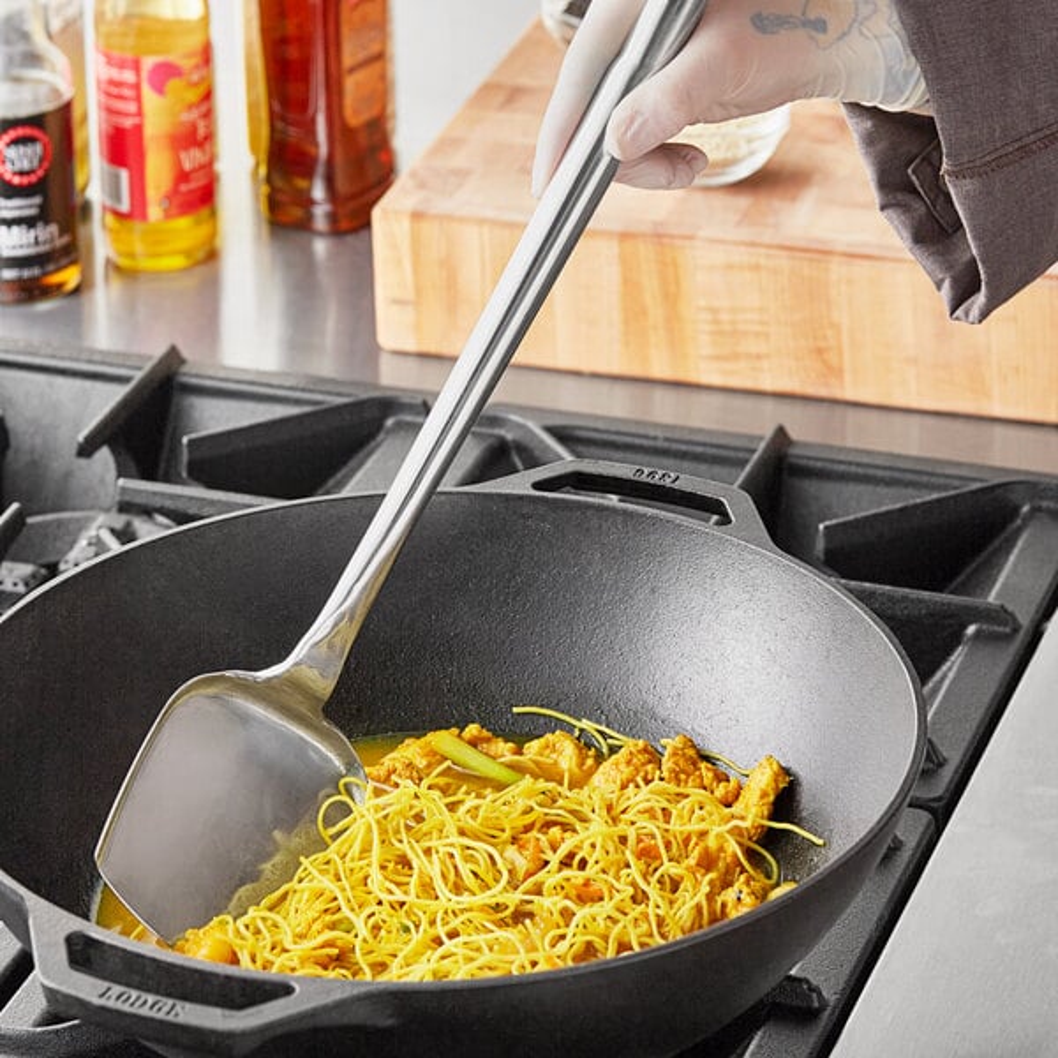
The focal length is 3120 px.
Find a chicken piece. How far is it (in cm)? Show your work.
Location: (760, 796)
Endpoints: (746, 833), (774, 759)
Apparent size = √((774 − 746)² + (833 − 759)²) = 79 px
Physical size ≈ 2.9 cm
Depth = focal length × physical size / apparent size = 3120 × 2.9 / 79 = 114.5 cm
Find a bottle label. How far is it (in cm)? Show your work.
Location: (156, 133)
Endpoints: (154, 57), (157, 219)
Apparent size = √((157 − 154)² + (219 − 57)²) = 162 px
Physical size ≈ 8.3 cm
Depth = focal length × physical size / apparent size = 3120 × 8.3 / 162 = 159.9 cm
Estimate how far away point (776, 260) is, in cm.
145.9
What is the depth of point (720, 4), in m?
1.128
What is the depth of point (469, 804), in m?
1.122
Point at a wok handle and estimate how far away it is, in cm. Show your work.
Location: (189, 995)
Endpoints: (37, 970), (390, 1023)
Apparent size = √((390 − 37)² + (1023 − 970)²) = 357 px
Physical size ≈ 10.2 cm
Depth = focal length × physical size / apparent size = 3120 × 10.2 / 357 = 89.1 cm
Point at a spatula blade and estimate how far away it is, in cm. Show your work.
Location: (210, 808)
Endpoints: (124, 901), (288, 716)
Apparent size = √((288 − 124)² + (901 − 716)²) = 247 px
Physical size ≈ 8.7 cm
Depth = focal length × physical size / apparent size = 3120 × 8.7 / 247 = 109.9 cm
